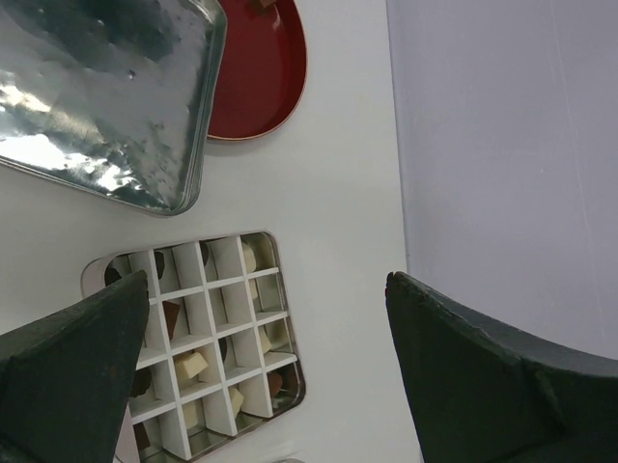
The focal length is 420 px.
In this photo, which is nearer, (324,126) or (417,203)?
(324,126)

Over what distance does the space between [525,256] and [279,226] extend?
1.094 feet

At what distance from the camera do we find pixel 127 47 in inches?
9.27

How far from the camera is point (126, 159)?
206 mm

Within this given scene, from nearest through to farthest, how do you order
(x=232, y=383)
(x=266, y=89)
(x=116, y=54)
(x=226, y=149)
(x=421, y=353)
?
(x=421, y=353) < (x=116, y=54) < (x=232, y=383) < (x=226, y=149) < (x=266, y=89)

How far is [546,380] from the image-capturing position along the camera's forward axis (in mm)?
67

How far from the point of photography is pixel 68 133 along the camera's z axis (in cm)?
19.2

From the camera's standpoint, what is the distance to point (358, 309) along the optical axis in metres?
0.586

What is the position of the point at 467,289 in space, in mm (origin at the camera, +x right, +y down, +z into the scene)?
(231, 86, 634)

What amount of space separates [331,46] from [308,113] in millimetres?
136

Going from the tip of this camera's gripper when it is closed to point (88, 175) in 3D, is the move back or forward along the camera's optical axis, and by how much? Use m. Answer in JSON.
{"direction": "forward", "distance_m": 0.042}

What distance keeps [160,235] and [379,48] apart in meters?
0.530

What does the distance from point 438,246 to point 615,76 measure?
300mm

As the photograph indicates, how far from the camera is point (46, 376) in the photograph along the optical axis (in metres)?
0.077

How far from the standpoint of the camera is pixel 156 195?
20.8cm

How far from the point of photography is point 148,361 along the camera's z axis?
1.057 feet

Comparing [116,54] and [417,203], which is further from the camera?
[417,203]

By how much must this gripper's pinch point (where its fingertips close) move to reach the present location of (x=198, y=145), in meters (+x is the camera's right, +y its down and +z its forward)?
(-0.050, -0.068, 0.093)

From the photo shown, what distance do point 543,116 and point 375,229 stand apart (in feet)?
0.870

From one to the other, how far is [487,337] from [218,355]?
31.2 cm

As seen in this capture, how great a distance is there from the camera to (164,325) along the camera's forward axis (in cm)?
33.6

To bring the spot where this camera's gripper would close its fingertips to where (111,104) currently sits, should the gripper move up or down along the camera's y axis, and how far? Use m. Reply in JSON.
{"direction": "up", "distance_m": 0.085}

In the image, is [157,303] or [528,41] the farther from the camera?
[528,41]

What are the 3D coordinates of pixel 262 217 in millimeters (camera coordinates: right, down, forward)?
(-56, -17, 493)

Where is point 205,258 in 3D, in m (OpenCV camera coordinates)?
(-0.100, 0.026, 0.396)

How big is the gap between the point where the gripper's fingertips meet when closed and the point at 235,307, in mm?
275

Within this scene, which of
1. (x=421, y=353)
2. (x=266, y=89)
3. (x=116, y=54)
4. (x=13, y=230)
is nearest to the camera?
(x=421, y=353)
